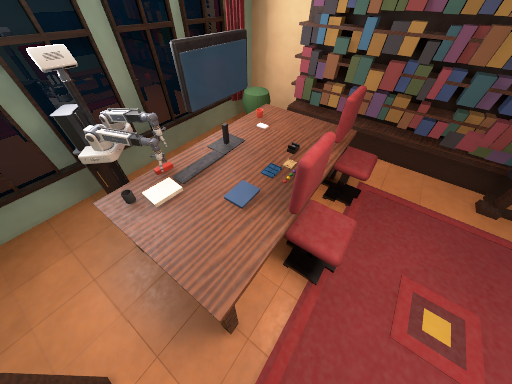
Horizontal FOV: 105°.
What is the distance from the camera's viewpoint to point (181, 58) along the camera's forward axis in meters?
1.391

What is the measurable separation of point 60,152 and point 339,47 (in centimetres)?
376.7

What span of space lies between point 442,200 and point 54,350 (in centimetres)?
447.7

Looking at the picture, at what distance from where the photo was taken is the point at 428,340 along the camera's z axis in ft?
5.242

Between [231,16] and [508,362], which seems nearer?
[508,362]

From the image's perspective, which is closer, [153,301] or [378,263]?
[153,301]

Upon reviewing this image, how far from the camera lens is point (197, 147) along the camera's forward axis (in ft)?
7.177

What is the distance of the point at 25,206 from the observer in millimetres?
2180

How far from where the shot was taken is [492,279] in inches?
77.17

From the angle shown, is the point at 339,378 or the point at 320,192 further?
the point at 320,192

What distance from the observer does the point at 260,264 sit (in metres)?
1.267

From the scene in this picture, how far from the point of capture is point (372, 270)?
6.575 feet

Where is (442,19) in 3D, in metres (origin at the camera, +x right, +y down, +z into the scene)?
(2.175, -2.012, 2.289)

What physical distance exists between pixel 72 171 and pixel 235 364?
2.623 m

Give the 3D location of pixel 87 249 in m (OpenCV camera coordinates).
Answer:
(-1.831, 0.625, 2.132)

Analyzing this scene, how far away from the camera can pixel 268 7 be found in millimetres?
3376

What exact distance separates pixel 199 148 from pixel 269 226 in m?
1.254

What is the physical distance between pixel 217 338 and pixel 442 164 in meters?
3.686

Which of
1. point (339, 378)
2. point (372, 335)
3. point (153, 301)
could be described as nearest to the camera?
point (339, 378)

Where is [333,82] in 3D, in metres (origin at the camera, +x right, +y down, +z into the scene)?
(1.260, -1.780, 3.191)

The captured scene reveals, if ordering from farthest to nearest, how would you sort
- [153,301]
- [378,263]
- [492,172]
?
[492,172] → [378,263] → [153,301]

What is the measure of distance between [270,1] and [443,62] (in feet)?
9.091

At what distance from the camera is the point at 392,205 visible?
103.20 inches
